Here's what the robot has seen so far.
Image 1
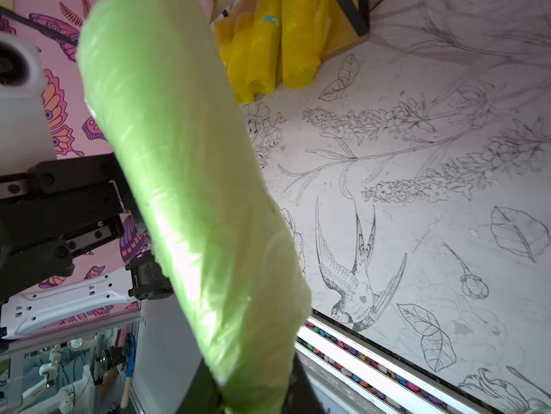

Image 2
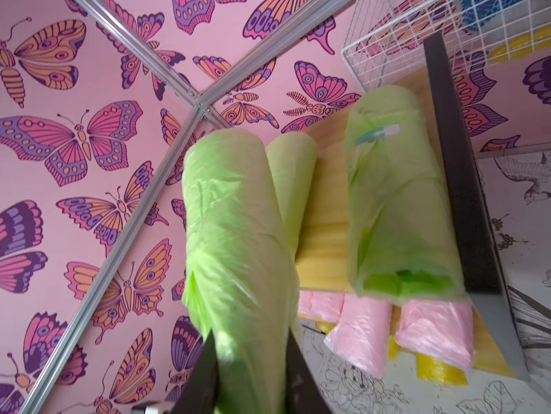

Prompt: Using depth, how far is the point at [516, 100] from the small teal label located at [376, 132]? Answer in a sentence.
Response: That's roughly 431 mm.

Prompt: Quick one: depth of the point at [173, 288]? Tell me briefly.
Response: 641 mm from the camera.

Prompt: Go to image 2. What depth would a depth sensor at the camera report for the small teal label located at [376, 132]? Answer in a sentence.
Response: I'd say 171 mm.

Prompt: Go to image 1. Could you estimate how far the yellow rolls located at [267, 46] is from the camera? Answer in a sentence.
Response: It's 368 mm away.

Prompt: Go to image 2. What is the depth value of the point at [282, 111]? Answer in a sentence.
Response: It's roughly 622 mm from the lens.

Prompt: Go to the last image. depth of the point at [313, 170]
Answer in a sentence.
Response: Its depth is about 256 mm.

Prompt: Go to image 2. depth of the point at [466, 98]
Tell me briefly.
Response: 452 mm from the camera.

